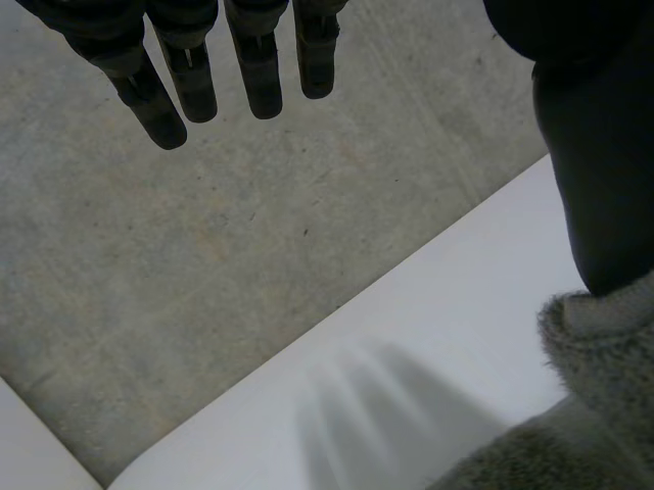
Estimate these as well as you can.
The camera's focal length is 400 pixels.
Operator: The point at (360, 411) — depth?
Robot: ~27.0 cm
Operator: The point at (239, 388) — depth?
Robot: ~45.8 cm
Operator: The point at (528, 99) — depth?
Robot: ~52.5 cm
